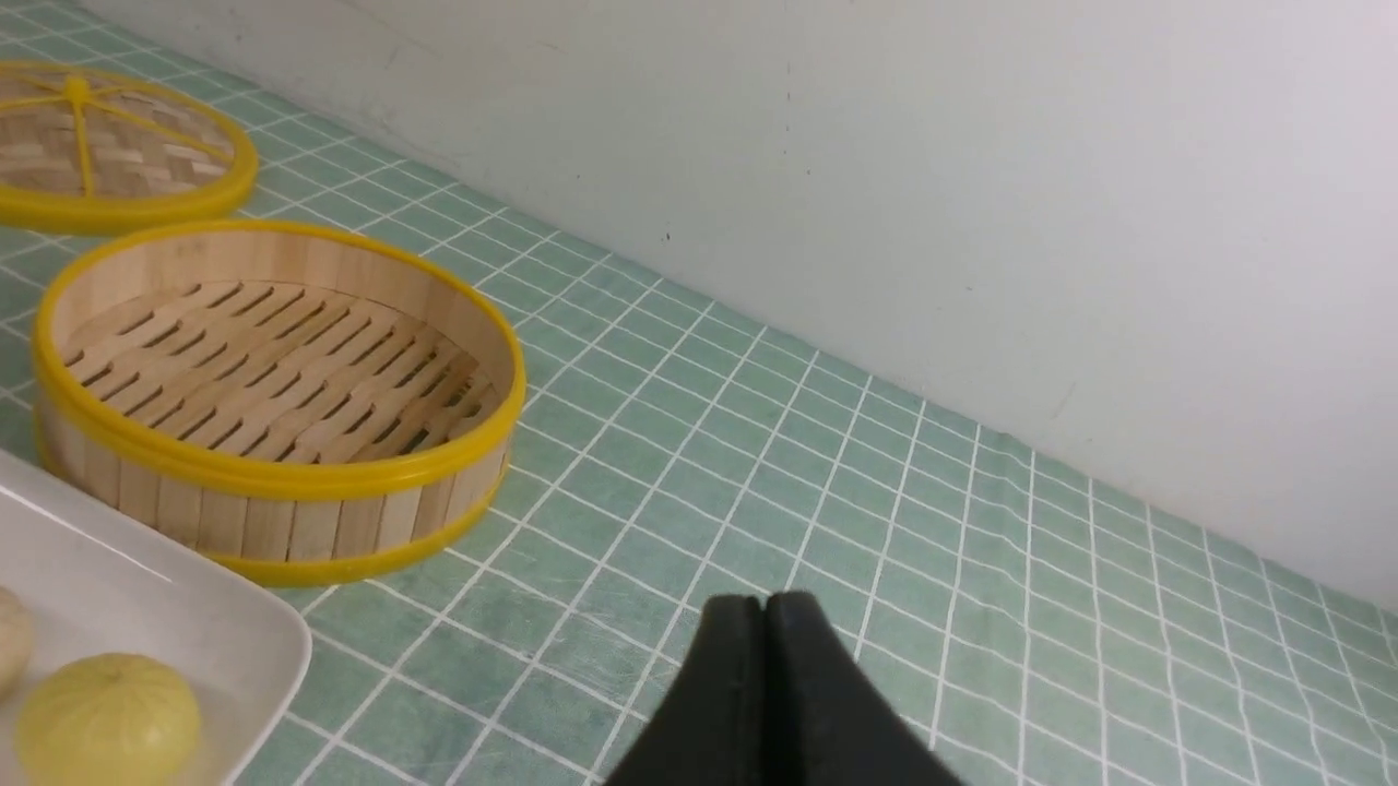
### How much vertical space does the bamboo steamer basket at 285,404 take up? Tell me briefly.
The bamboo steamer basket at 285,404 rises 67 mm from the table.

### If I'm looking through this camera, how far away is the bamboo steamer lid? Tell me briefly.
The bamboo steamer lid sits 632 mm from the camera.

